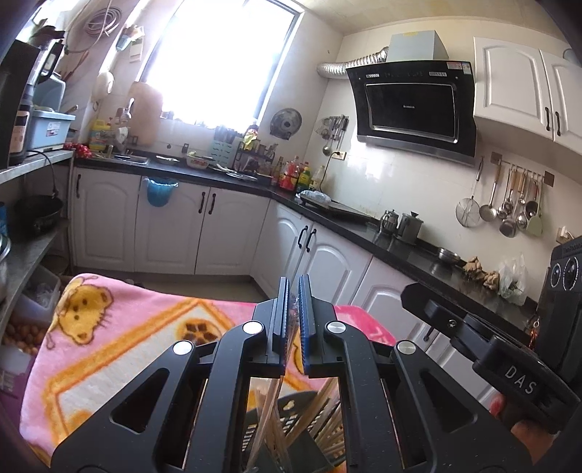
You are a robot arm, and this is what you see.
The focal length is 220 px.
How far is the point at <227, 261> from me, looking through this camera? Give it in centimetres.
146 cm.
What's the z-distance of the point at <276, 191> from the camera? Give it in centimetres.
148 cm.
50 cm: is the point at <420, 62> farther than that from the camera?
Yes.
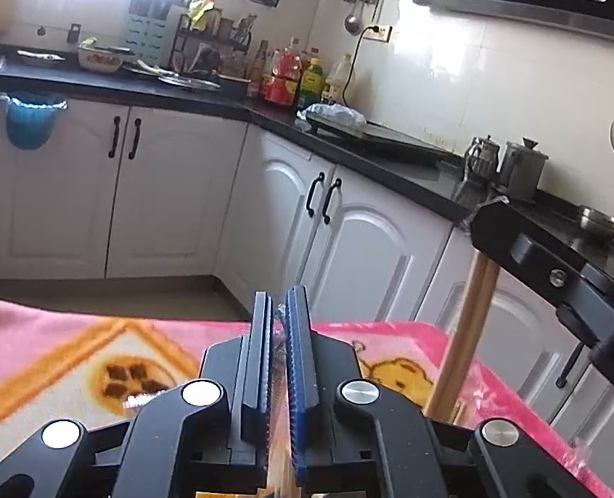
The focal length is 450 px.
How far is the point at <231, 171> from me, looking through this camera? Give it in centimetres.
148 cm.
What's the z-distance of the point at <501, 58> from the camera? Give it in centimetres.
130 cm.
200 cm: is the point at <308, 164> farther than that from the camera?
No.
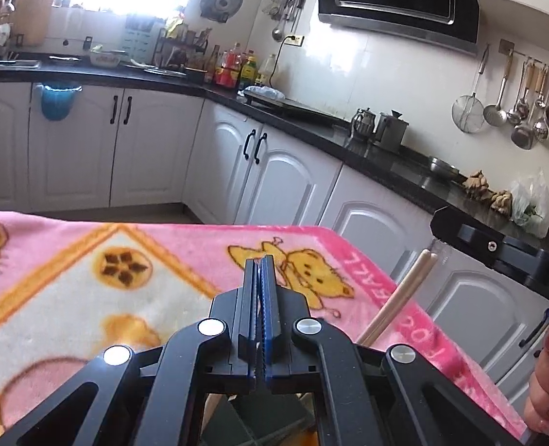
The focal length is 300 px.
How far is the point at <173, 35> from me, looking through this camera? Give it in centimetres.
142 cm.
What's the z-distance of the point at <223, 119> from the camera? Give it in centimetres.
127 cm.
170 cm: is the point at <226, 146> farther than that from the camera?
No.
